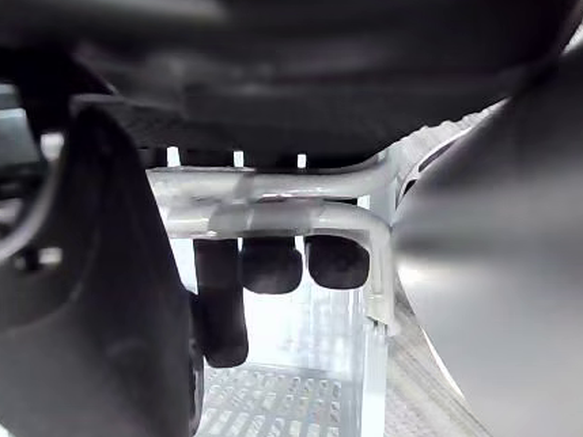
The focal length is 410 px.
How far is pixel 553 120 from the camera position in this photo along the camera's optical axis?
7.6 centimetres

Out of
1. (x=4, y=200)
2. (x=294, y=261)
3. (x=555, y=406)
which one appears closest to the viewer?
(x=4, y=200)

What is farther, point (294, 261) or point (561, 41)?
point (294, 261)

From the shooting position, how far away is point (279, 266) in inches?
4.56

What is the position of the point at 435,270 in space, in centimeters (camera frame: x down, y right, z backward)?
(1.2, 3.4, -9.9)

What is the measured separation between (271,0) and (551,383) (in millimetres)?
76

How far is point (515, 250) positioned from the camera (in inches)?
3.11

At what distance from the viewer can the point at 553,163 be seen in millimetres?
74

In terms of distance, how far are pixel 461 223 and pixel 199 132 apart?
6.0 centimetres

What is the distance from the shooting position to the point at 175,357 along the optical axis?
2.65 inches

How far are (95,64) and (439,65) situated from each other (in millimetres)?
43

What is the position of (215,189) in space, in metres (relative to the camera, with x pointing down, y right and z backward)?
(-0.007, -0.018, -0.095)

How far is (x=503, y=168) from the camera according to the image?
83 mm

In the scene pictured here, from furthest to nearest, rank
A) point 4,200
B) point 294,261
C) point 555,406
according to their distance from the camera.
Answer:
point 294,261 > point 555,406 > point 4,200

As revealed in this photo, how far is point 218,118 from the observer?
0.06m

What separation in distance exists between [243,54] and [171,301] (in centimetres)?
4.0

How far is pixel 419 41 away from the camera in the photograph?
1.98 inches

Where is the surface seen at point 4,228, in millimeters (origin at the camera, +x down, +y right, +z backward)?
(1, -30, -42)

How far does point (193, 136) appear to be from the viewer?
0.07m

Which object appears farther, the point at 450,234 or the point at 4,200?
the point at 450,234

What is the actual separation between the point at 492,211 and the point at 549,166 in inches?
0.53

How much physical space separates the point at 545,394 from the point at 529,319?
13 mm

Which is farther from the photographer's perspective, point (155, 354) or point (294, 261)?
point (294, 261)
